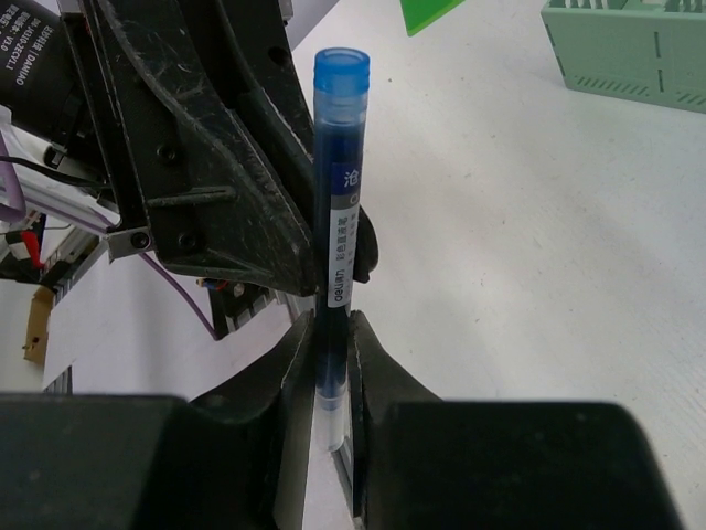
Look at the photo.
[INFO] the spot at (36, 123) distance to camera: 20 centimeters
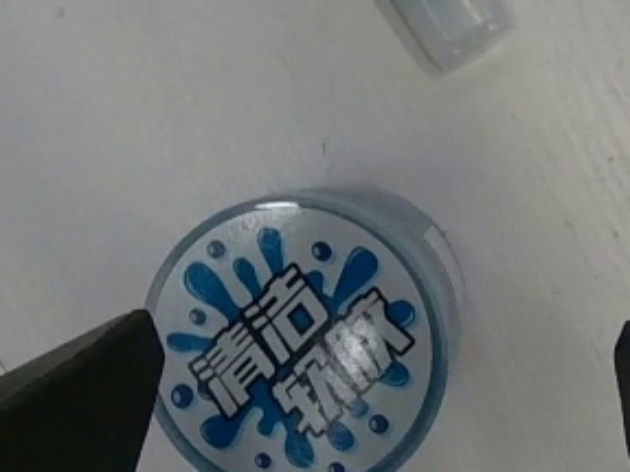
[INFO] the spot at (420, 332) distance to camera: 17 centimeters
